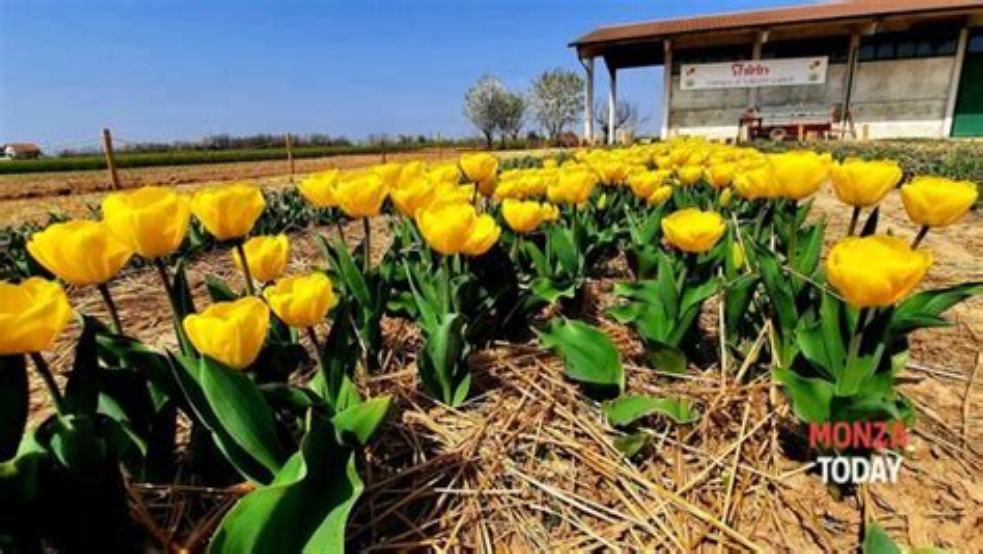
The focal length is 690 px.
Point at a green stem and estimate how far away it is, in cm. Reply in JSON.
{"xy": [173, 303], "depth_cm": 56.2}
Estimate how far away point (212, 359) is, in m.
0.472
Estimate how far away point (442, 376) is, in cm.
76.0
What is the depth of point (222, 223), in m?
0.631
